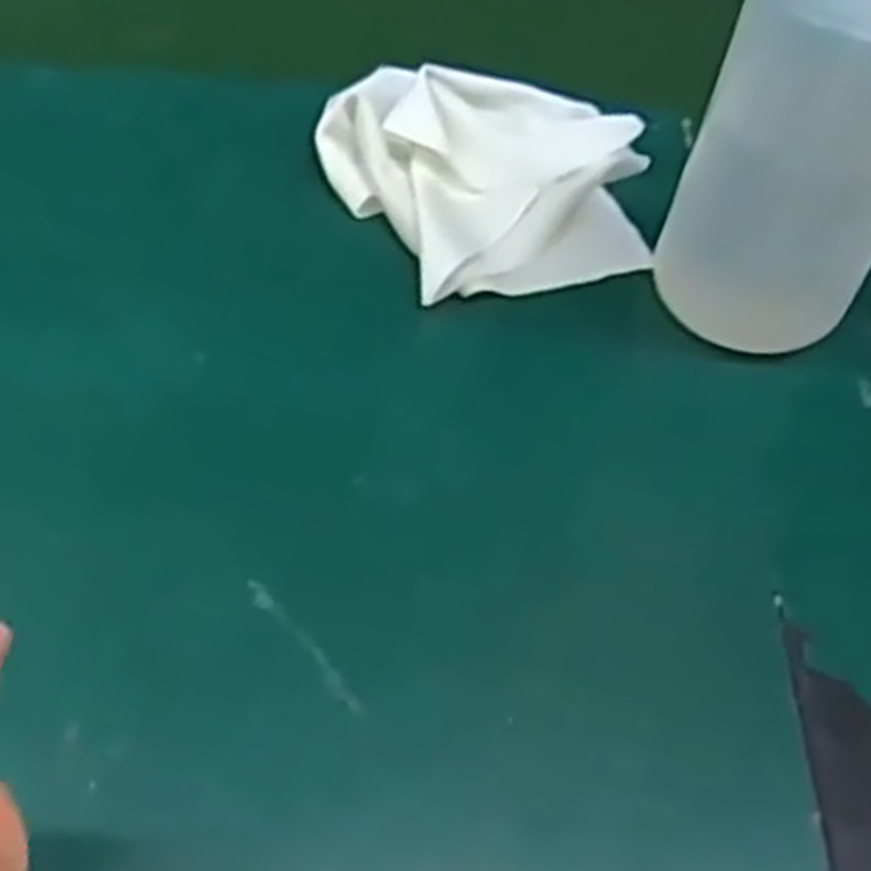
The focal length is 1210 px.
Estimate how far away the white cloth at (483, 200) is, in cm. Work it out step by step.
Edge pixels: (318, 163), (649, 163)
Physical size ≈ 13.9 cm
Size in the image = 649 − 318 = 331 px
Depth = focal length × physical size ÷ size in the image = 1210 × 13.9 ÷ 331 = 50.8 cm
